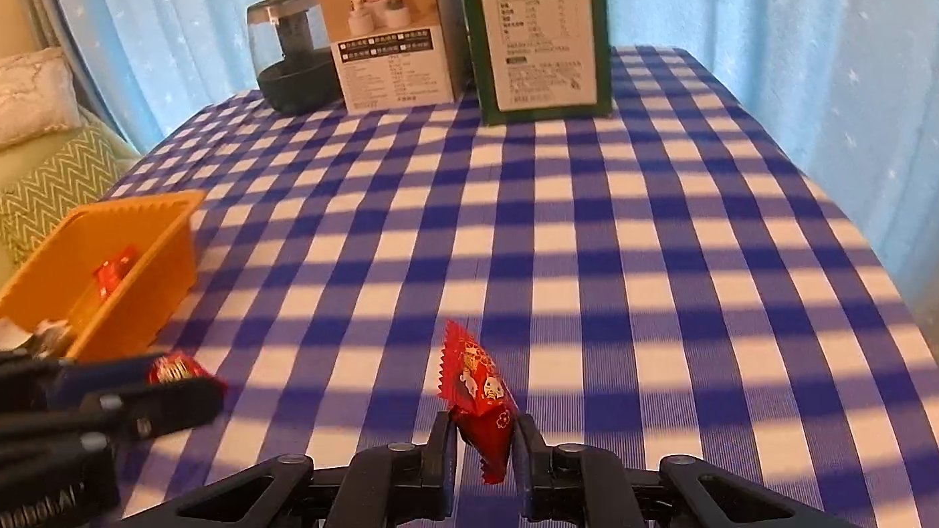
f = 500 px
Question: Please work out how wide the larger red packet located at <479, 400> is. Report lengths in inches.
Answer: 0.7in

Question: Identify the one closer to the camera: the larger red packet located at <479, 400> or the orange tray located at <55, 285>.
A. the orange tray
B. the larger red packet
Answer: B.

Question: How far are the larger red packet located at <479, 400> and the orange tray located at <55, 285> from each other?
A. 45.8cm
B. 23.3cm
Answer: A.

